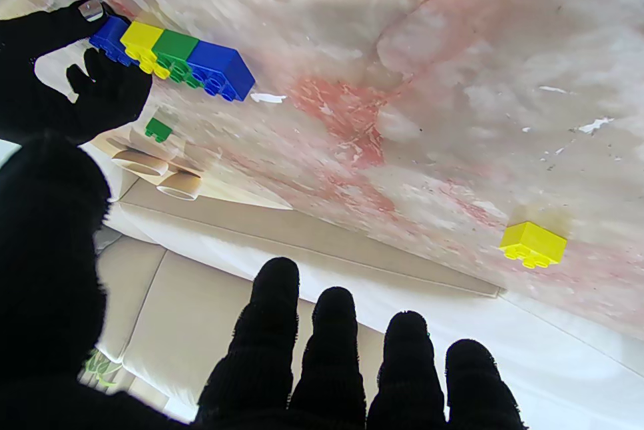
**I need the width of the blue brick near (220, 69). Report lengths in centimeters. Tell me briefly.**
Roughly 4.5 cm.

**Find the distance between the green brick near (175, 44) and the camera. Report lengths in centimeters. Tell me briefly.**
Looks like 24.3 cm.

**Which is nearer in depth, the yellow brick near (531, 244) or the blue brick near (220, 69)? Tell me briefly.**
the blue brick

